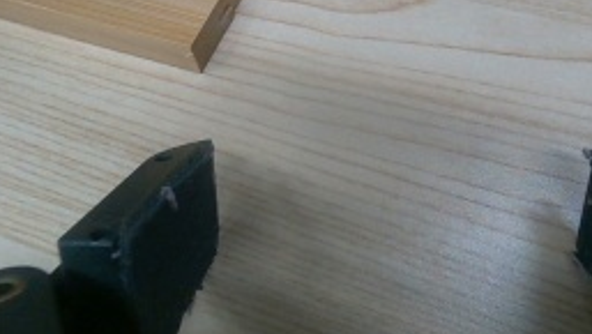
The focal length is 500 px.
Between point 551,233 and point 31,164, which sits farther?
point 31,164

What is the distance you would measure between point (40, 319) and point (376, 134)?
0.253ft

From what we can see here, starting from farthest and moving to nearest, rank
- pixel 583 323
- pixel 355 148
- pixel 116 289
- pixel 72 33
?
pixel 72 33
pixel 355 148
pixel 583 323
pixel 116 289

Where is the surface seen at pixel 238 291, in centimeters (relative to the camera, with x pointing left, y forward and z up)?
(1.1, 10.2, -2.5)

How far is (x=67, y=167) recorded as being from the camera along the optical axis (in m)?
0.119

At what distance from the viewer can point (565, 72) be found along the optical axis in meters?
0.117

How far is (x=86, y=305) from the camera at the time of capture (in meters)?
0.065

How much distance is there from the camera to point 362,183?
110 mm

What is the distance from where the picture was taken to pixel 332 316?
98mm

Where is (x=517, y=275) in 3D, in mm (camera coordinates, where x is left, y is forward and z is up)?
(-45, 97, -22)

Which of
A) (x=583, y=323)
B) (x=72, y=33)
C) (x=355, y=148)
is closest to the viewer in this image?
(x=583, y=323)

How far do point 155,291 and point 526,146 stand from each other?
3.31 inches

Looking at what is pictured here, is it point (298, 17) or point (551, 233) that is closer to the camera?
point (551, 233)

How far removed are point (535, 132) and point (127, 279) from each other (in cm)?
9.2

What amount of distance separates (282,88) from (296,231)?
0.037 m

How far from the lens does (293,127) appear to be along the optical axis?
0.118m

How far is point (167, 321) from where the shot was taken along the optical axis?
74 millimetres

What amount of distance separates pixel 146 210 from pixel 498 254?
0.070 meters

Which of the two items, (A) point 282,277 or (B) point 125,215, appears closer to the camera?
(B) point 125,215

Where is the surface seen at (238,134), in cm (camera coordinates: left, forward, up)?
(1.3, 11.8, 0.8)

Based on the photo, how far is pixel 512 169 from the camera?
107 mm

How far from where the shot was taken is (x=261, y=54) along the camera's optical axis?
128 millimetres

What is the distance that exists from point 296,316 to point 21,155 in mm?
74
